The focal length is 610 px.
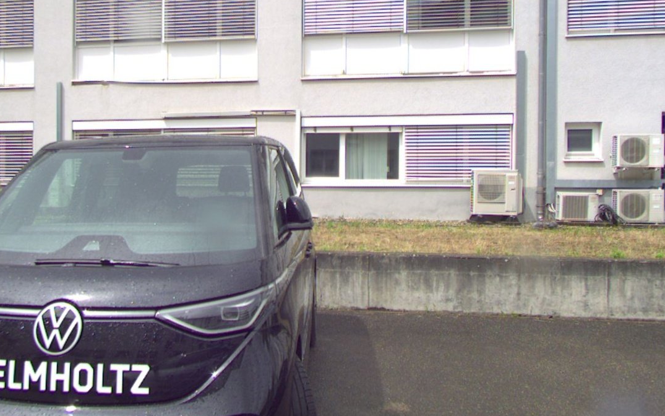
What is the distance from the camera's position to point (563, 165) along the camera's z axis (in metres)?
13.2

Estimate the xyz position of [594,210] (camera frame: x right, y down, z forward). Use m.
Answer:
(4.84, 0.03, 12.69)

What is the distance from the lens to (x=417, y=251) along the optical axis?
7.86m

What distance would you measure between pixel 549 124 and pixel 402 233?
16.1ft

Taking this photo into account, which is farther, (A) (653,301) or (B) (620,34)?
(B) (620,34)

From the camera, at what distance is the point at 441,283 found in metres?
7.73

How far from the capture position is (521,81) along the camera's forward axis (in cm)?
1299

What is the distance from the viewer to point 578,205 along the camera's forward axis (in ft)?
41.7

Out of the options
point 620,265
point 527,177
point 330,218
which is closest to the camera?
point 620,265

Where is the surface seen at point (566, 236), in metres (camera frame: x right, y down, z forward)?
(3.47, 0.40, 10.10)

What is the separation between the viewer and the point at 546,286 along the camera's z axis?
7.74 meters

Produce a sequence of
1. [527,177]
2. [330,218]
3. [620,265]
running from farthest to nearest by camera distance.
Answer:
[527,177] → [330,218] → [620,265]

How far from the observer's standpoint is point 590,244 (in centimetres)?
884

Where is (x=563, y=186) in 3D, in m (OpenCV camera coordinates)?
(4.46, -0.42, 13.16)

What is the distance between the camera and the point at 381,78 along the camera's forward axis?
1311 cm

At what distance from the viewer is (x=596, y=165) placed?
1314cm

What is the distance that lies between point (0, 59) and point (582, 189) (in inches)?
510

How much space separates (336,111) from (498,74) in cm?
328

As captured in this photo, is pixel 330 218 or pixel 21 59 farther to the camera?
pixel 21 59

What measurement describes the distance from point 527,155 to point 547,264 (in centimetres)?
582

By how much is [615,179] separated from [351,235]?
6273 mm

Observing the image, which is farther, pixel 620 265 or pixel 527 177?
pixel 527 177

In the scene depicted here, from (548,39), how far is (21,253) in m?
12.2
